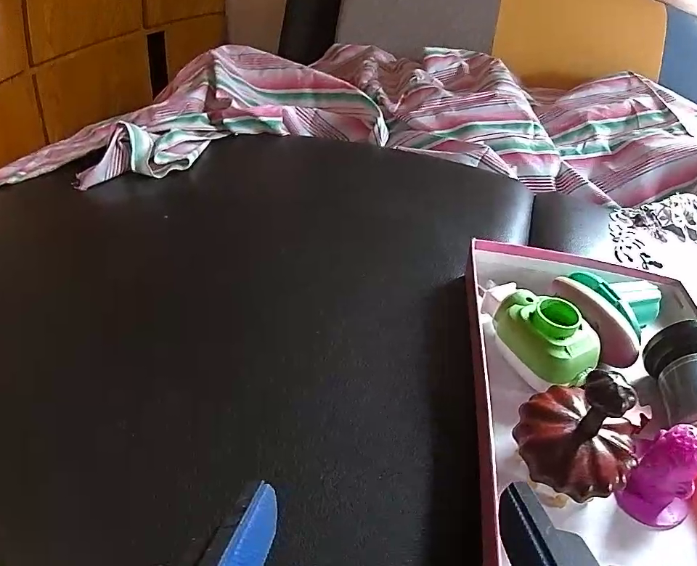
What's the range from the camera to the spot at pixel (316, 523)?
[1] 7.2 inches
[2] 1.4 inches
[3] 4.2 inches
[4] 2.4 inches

1

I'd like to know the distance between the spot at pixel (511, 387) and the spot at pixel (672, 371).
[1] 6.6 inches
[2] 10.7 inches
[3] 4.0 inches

3

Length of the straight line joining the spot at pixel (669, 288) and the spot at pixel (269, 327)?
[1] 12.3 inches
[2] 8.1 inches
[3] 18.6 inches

1

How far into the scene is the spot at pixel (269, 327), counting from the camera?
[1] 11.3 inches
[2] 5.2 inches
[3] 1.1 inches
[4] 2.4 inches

1

